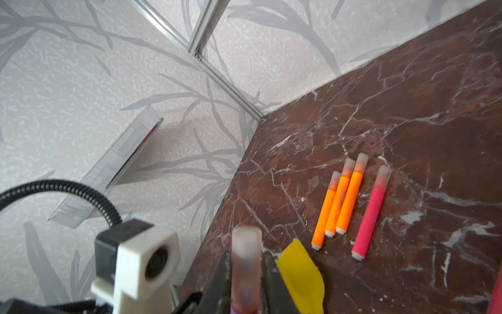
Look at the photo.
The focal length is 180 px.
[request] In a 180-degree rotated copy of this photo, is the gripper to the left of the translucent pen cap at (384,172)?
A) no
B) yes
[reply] A
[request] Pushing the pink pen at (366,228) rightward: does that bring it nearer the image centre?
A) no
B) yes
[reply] A
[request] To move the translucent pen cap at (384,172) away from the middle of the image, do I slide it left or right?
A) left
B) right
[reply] B
